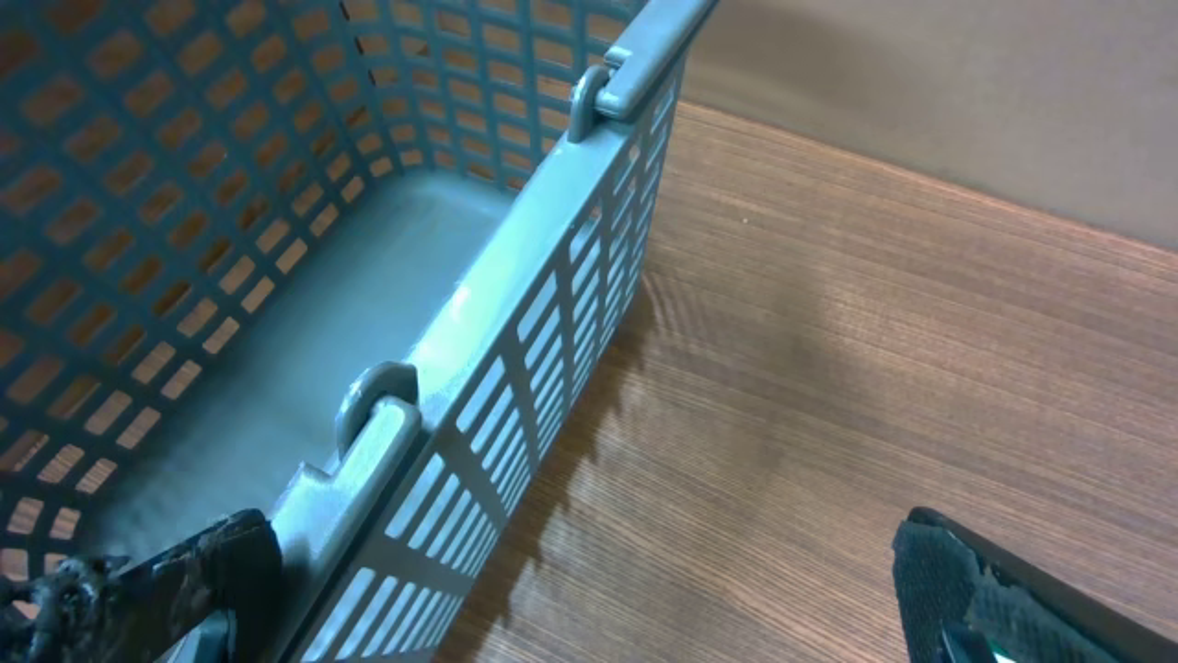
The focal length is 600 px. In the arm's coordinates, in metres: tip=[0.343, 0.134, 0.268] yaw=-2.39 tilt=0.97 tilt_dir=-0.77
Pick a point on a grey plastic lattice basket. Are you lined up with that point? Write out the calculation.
Grey plastic lattice basket: pixel (234, 129)
Going straight down, the gripper lands at: (618, 632)
Error right in the image ~ -0.222 m
Error up in the image ~ 0.258 m
Image right, in the arm's axes = (cos(yaw), sin(yaw)) = (cos(-2.39), sin(-2.39)) = (-0.731, -0.683)
Image up, in the arm's axes = (-sin(yaw), cos(yaw)) = (0.683, -0.731)
Move = error right * image right + error up * image up = -0.222 * (-0.731, -0.683) + 0.258 * (0.683, -0.731) = (0.338, -0.037) m
New position = tip + move = (0.343, 0.134) + (0.338, -0.037) = (0.681, 0.097) m
Distance to move = sqrt(0.338**2 + (-0.037)**2) = 0.340 m
Lined up (within 0.02 m)? 0.340 >= 0.02, so no
